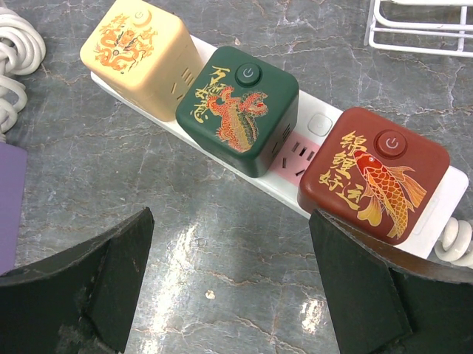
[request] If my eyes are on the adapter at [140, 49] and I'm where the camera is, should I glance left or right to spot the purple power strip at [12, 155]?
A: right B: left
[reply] B
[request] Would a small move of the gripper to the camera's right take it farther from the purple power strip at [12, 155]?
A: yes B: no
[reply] A
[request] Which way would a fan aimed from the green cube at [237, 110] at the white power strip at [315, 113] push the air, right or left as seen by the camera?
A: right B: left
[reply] A
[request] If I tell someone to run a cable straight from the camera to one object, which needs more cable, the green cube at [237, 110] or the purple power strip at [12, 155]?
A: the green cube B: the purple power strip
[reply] B
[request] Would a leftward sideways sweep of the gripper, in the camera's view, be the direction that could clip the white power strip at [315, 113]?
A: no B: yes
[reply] A
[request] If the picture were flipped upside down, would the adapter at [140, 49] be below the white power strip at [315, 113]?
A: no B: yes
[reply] B
